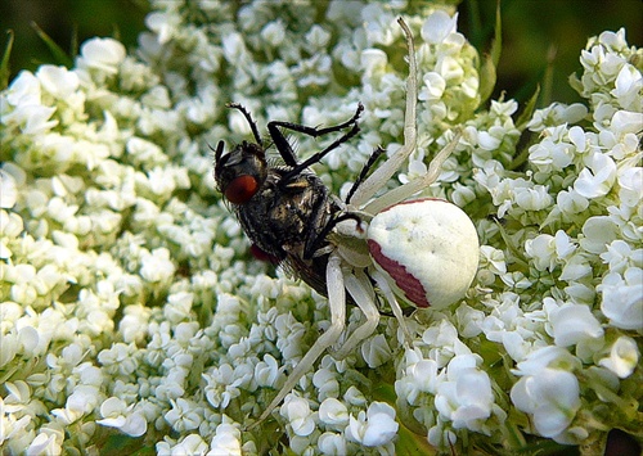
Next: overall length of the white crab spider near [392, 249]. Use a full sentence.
The longest visible dimension of the white crab spider near [392, 249] is 2.0 centimetres.
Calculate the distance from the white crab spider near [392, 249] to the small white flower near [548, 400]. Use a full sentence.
The vector from the white crab spider near [392, 249] to the small white flower near [548, 400] has a length of 1.1 centimetres.
